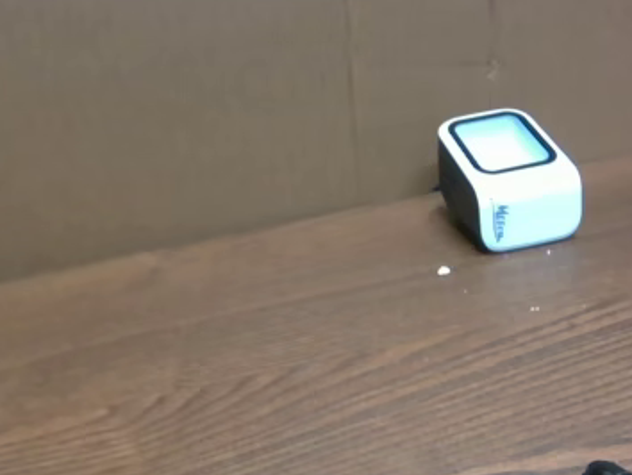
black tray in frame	Nope
